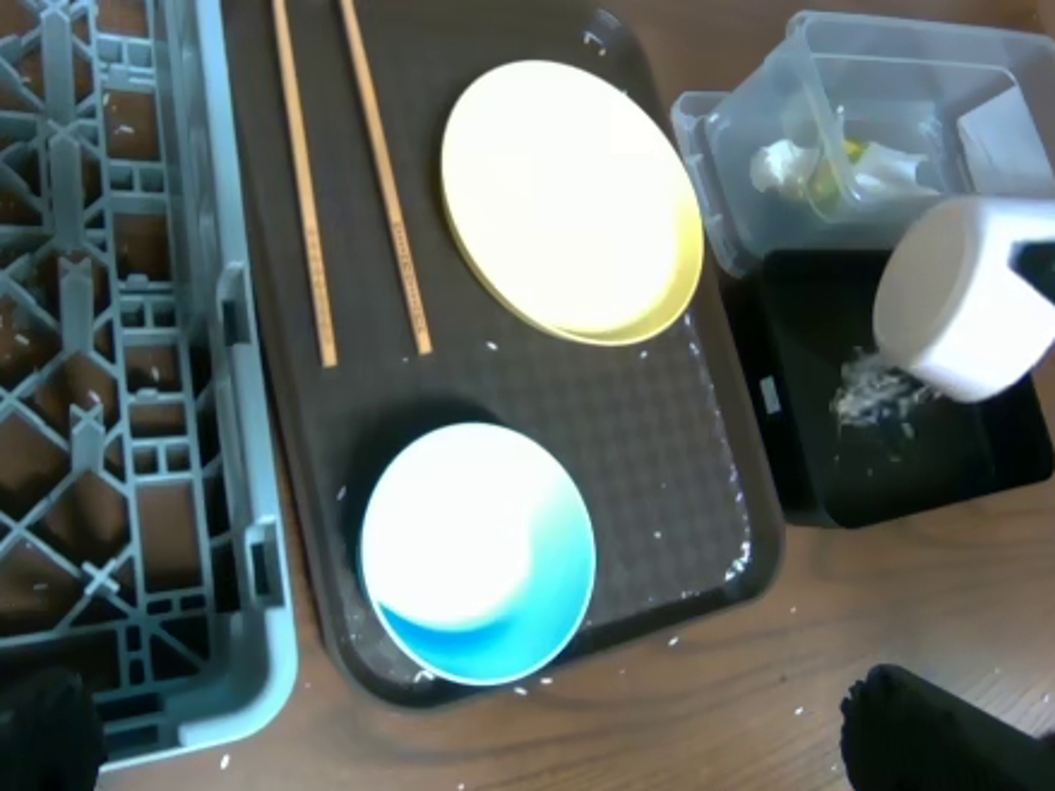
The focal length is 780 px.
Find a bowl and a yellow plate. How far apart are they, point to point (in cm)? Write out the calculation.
Bowl: pixel (474, 530), depth ≈ 40.7 cm
Yellow plate: pixel (570, 200), depth ≈ 48.8 cm
Difference in the image plane ≈ 20.5 cm
Depth difference = 48.8 − 40.7 = 8.1 cm
Distance = √(difference in the image plane² + depth difference²) = √(20.5² + 8.1²) = 22.0 cm
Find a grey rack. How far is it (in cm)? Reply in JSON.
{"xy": [54, 424], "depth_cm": 33.5}
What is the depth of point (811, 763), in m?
0.48
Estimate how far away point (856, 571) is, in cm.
53.4
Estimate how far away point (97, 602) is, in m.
0.33
